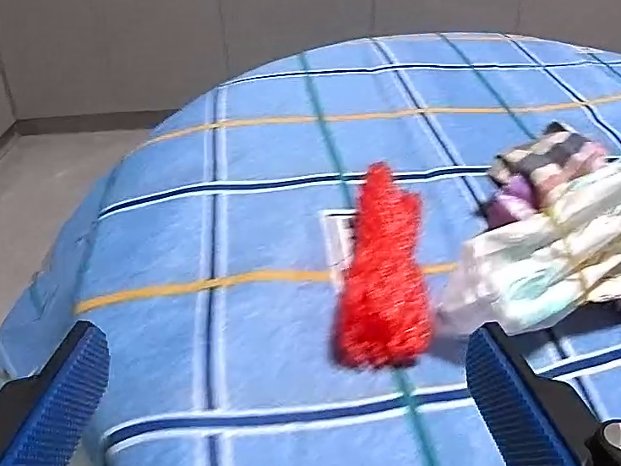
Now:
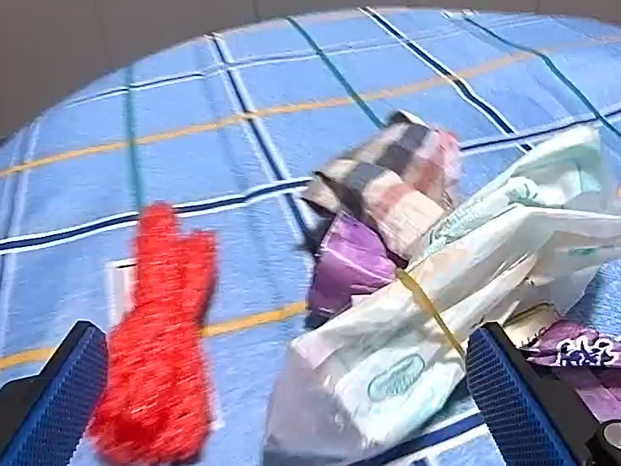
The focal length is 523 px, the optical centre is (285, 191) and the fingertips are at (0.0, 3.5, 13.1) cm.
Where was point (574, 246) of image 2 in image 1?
out of view
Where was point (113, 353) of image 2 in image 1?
[363, 269]
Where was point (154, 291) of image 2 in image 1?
[385, 228]
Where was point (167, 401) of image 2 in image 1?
[403, 311]
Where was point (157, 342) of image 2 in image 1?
[393, 267]
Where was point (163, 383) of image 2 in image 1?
[400, 298]
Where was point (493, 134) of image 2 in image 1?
[618, 152]
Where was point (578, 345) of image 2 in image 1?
out of view
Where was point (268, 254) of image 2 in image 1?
[451, 219]
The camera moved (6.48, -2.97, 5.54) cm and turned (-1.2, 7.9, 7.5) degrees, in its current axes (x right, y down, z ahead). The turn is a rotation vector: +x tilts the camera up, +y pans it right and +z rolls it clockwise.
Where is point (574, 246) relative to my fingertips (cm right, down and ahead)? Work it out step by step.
Same point in image 1: out of view, so can't triangulate
Depth ≈ 15.6 cm
Right of the camera ≈ 9.7 cm
Down from the camera ≈ 1.9 cm
Offset = (right, down, depth) - fingertips = (9.7, 1.9, 15.6) - (0.0, 3.5, 13.1) = (9.7, -1.6, 2.5) cm
Between the fingers? no
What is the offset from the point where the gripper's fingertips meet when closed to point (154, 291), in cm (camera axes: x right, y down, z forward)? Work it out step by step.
Same point in image 1: (385, 228)
Lens distortion: small
Corrected for the turn = (385, 228) rotated by (1.2, -7.9, -7.5) degrees = (315, 208)
Disparity in x = 315 - 154 = 161 px
Pixels from centre = 315 - 285 = 30 px
Depth = (focal length × move right - pixels from centre × move ahead) / disparity = (523 × 6.48 - 30 × 5.54) / 161 = (3389.04 - 166.2) / 161 = 3222.84 / 161 = 20.0 cm
Right of the camera ≈ -5.2 cm
Down from the camera ≈ 4.0 cm
Offset = (right, down, depth) - fingertips = (-5.2, 4.0, 20.0) - (0.0, 3.5, 13.1) = (-5.2, 0.5, 6.9) cm
Between the fingers? no
